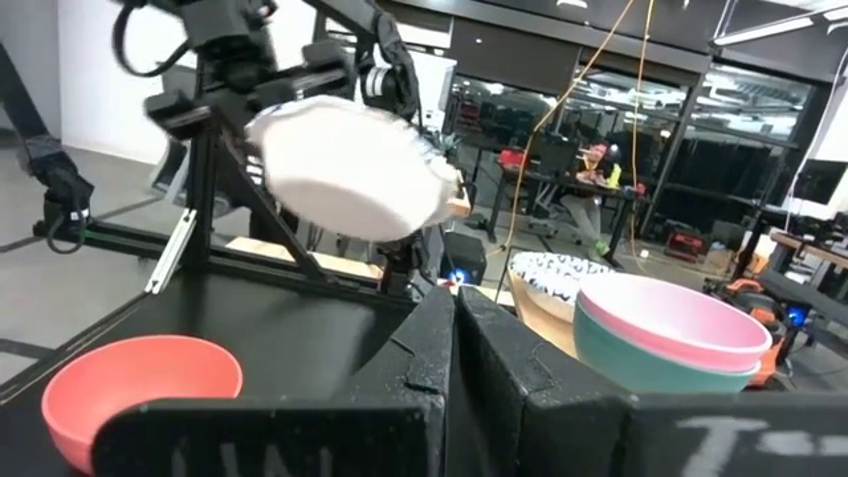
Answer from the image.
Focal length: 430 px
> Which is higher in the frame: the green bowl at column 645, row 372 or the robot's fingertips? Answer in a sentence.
In the frame, the robot's fingertips appear higher than the green bowl at column 645, row 372.
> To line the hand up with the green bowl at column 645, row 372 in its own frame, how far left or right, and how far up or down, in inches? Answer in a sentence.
The sideways and vertical offset from the gripper's axis to the green bowl at column 645, row 372 is 6.2 in to the right and 6.0 in down.
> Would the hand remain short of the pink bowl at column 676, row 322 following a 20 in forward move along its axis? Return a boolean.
False
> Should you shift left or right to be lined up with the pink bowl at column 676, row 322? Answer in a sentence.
With respect to the fingers, the pink bowl at column 676, row 322 is located on the right.
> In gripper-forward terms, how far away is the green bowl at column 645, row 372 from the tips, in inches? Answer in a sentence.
In the gripper's forward direction, the gap from the tips to the green bowl at column 645, row 372 measures 6.5 in.
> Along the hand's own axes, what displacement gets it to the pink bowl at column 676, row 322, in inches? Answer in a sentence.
In gripper coordinates, the offset from the fingertips to the pink bowl at column 676, row 322 is 8.9 in to the right, 6.3 in down and 9.8 in forward.
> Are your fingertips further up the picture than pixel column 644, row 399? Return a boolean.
True.
